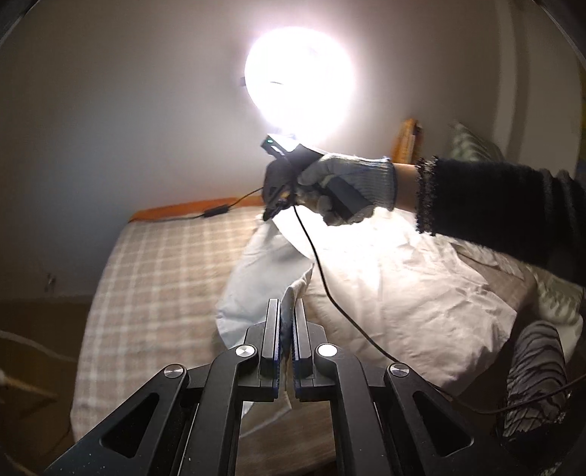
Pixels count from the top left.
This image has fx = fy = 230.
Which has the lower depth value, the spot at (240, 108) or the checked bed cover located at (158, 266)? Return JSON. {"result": "checked bed cover located at (158, 266)"}
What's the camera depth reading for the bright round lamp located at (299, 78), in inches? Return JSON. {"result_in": 18.4}
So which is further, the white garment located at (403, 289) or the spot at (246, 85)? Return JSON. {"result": "spot at (246, 85)"}
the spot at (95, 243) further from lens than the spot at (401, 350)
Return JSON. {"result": true}
